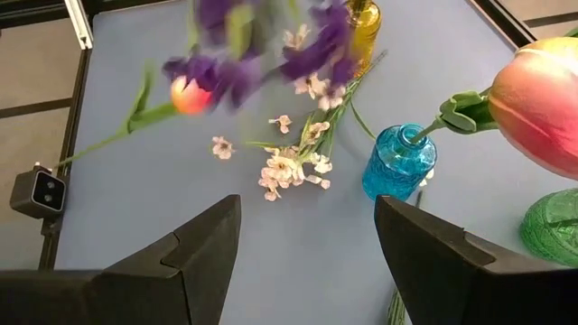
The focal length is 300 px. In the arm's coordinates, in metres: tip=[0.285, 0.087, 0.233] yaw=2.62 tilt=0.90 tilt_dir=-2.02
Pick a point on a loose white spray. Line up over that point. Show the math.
Loose white spray: at (293, 162)
Where the gripper would land: (318, 292)
Error right in the picture ≈ -0.024 m
Error up in the picture ≈ 0.143 m
Picture right, in the arm's axes = (cos(yaw), sin(yaw)) = (cos(2.62), sin(2.62)) = (-0.867, 0.498)
Picture up, in the arm's axes = (-sin(yaw), cos(yaw)) = (-0.498, -0.867)
Move = error right · picture right + error up · picture up = -0.024 · (-0.867, 0.498) + 0.143 · (-0.498, -0.867) = (-0.050, -0.136) m
Goal = tip + move = (0.285, 0.087) + (-0.050, -0.136) = (0.235, -0.049) m
Length of the move = √((-0.050)² + (-0.136)²) = 0.145 m
Lined up already (within 0.02 m)? 0.145 ≥ 0.02, so no
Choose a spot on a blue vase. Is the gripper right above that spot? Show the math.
Blue vase: at (398, 162)
Where the gripper would land: (318, 292)
Error right in the picture ≈ 0.085 m
Error up in the picture ≈ 0.110 m
Picture right, in the arm's axes = (cos(yaw), sin(yaw)) = (cos(2.62), sin(2.62)) = (-0.867, 0.498)
Picture up, in the arm's axes = (-sin(yaw), cos(yaw)) = (-0.498, -0.867)
Move = error right · picture right + error up · picture up = 0.085 · (-0.867, 0.498) + 0.110 · (-0.498, -0.867) = (-0.128, -0.053) m
Goal = tip + move = (0.285, 0.087) + (-0.128, -0.053) = (0.157, 0.034) m
Length of the move = √((-0.128)² + (-0.053)²) = 0.139 m
Lined up (within 0.02 m)? 0.139 ≥ 0.02, so no
